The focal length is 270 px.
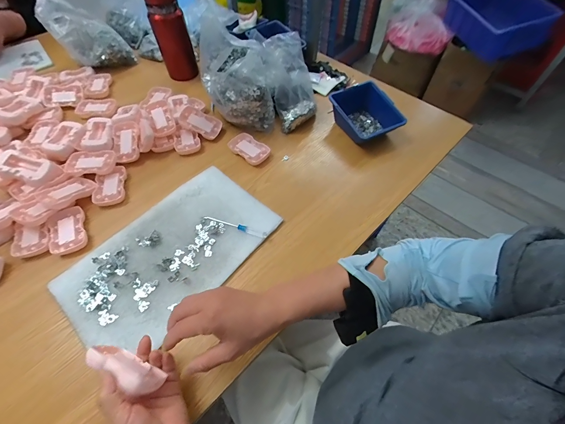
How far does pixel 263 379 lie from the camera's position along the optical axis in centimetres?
46.5

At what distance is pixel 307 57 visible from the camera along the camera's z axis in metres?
0.75

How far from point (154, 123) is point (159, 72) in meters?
0.25

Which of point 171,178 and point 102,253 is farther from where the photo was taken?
point 171,178

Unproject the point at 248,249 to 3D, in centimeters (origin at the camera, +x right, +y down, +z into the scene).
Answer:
(-5.7, 6.3, 44.7)

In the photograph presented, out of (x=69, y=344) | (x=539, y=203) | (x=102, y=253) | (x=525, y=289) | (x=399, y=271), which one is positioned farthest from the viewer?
(x=539, y=203)

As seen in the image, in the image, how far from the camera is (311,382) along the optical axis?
1.484ft

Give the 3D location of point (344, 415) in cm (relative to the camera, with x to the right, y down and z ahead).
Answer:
(8.0, 26.1, 34.2)

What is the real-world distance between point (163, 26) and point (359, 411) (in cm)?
82.1

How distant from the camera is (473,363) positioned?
0.683 feet

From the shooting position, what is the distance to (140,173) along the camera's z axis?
545 millimetres

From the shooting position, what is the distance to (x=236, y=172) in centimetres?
54.7

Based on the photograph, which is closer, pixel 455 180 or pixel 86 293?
pixel 86 293

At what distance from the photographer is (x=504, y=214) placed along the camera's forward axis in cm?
122.0

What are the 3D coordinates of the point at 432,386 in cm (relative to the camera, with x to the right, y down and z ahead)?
(13.0, 15.1, 23.0)

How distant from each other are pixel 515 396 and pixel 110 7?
112.1 cm

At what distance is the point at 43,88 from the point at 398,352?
3.040 ft

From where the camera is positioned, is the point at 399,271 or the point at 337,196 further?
the point at 337,196

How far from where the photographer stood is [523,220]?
1.20 m

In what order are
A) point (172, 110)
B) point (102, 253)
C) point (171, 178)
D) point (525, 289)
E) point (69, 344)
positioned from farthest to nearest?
point (172, 110) > point (171, 178) > point (102, 253) > point (69, 344) > point (525, 289)

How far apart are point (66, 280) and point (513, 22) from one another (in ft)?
4.79

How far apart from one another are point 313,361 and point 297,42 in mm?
623

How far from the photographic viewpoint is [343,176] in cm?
54.9
